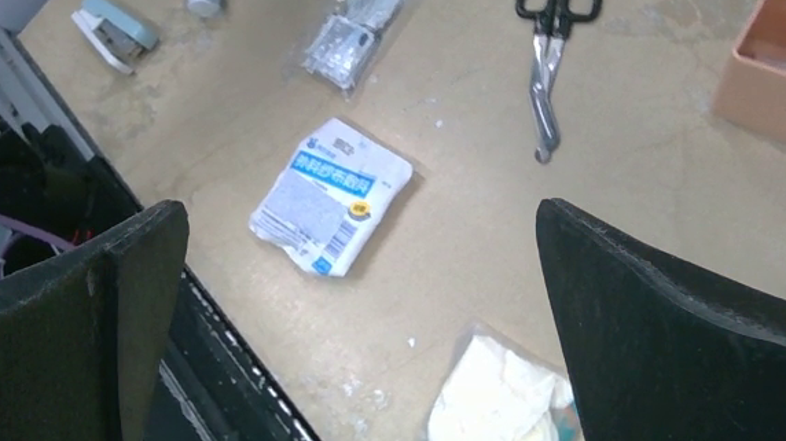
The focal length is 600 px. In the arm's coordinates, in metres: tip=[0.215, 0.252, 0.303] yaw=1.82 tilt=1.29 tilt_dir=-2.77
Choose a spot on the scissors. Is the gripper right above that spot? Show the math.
Scissors: at (551, 18)
Going straight down, the gripper lands at: (524, 315)
Gap right in the image ~ 0.041 m
Gap up in the image ~ 0.219 m
Image right, in the arm's axes = (cos(yaw), sin(yaw)) = (cos(1.82), sin(1.82)) = (-0.247, 0.969)
Image up, in the arm's axes = (-sin(yaw), cos(yaw)) = (-0.969, -0.247)
Move = gap right * image right + gap up * image up = 0.041 * (-0.247, 0.969) + 0.219 * (-0.969, -0.247) = (-0.222, -0.014) m
New position = tip + move = (0.215, 0.252) + (-0.222, -0.014) = (-0.007, 0.238) m
Length of the move = sqrt((-0.222)**2 + (-0.014)**2) = 0.222 m
Lined up (within 0.02 m)? 0.222 >= 0.02, so no
